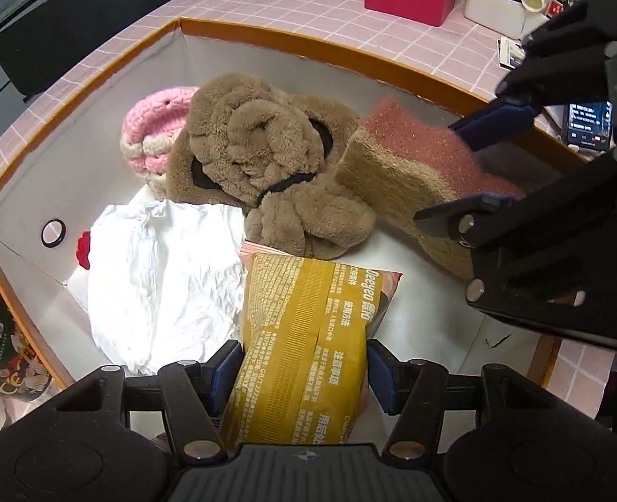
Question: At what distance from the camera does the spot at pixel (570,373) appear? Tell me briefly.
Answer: Depth: 183 mm.

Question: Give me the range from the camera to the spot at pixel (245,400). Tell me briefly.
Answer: I'd estimate 109 mm.

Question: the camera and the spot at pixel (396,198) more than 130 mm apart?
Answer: Yes

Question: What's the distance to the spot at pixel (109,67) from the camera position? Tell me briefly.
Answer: About 187 mm from the camera.

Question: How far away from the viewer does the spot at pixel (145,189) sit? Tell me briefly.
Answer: It's roughly 270 mm from the lens.

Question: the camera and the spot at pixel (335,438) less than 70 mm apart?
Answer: No

